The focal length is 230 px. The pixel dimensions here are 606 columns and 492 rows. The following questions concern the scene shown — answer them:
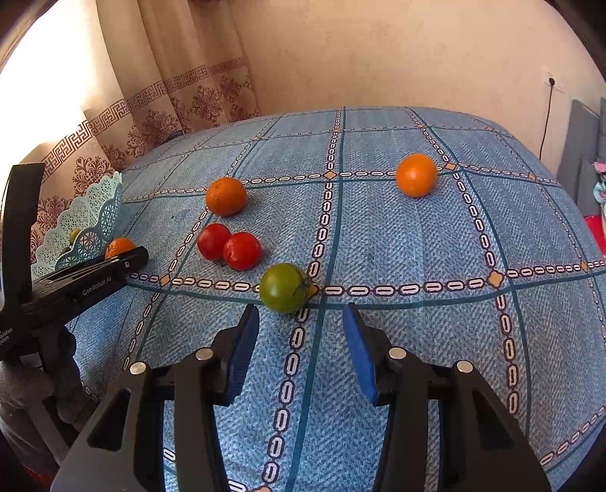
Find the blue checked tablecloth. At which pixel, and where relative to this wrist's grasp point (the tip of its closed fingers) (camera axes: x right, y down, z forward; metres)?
(416, 340), offset (0.062, 0.013, -0.020)

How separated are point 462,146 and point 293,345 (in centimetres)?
28.3

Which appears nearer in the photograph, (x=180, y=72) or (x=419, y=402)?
(x=419, y=402)

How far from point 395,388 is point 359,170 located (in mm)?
206

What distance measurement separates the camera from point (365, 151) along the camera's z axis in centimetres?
24.4

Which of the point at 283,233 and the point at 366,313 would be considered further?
the point at 283,233

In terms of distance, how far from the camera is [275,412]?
0.328ft

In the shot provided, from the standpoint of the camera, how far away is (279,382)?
0.111 meters

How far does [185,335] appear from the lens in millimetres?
139

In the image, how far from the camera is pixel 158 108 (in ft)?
1.608

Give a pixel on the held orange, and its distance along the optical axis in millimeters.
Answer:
(119, 246), 174 millimeters

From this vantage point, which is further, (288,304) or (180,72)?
(180,72)

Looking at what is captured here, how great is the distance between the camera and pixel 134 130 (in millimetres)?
436

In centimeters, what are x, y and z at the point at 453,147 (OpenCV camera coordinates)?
(18.0, -12.1, 21.4)

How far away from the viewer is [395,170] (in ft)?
0.697

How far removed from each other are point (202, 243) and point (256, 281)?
5.3cm

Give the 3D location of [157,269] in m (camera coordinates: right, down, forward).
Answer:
(-0.133, 0.019, 0.188)

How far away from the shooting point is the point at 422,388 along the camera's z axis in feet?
0.183

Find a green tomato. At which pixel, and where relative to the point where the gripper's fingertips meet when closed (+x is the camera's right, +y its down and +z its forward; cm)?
(284, 288), offset (-1.0, -1.5, -0.5)

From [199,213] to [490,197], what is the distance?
0.291m
